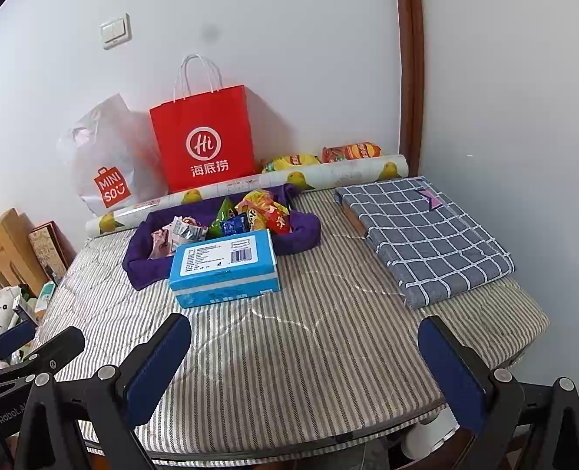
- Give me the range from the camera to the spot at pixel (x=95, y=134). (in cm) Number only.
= 47
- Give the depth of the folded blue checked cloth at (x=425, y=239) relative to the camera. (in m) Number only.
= 0.41
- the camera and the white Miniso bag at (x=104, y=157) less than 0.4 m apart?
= no
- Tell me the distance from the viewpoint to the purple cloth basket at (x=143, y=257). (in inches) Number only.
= 18
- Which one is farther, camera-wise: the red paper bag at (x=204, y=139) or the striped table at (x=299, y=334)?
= red paper bag
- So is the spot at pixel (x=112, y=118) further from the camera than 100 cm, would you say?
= no
